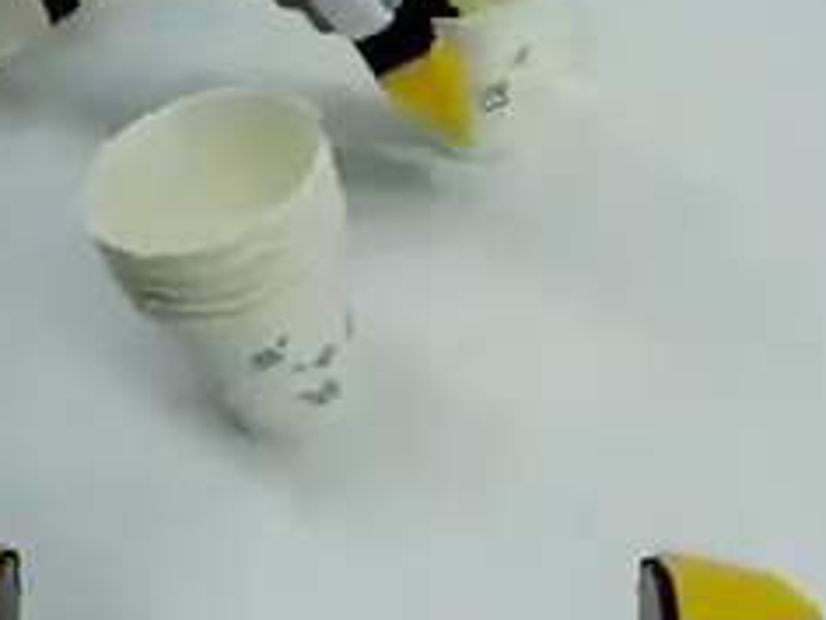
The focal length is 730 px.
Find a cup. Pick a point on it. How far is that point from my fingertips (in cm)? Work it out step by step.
Where the fingertips would meet: pixel (385, 505), depth ≈ 12.8 cm
Cup: pixel (215, 201), depth ≈ 23.6 cm
Ahead = object depth - fingertip depth = 23.6 - 12.8 = 10.8 cm
Right of the fingertips ≈ -4.7 cm
Down from the fingertips ≈ -5.7 cm
Total distance = √(ahead² + right² + down²) = √(10.8² + (-4.7)² + (-5.7)²) = 13.1 cm
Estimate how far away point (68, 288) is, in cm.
34.7
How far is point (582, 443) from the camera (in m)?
0.232
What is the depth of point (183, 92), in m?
0.464
